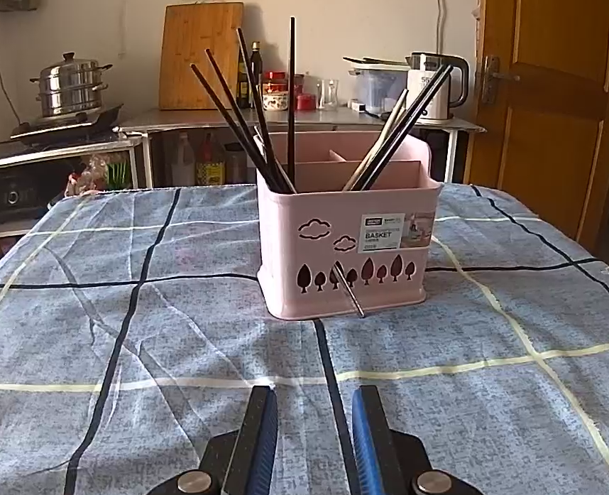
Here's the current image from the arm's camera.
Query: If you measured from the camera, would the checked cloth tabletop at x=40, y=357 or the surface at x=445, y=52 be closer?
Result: checked cloth tabletop at x=40, y=357
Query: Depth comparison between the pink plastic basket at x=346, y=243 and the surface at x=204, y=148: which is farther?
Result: surface at x=204, y=148
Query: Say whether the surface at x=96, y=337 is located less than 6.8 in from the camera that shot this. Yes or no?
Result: no
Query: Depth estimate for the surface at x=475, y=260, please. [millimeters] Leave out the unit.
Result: 463
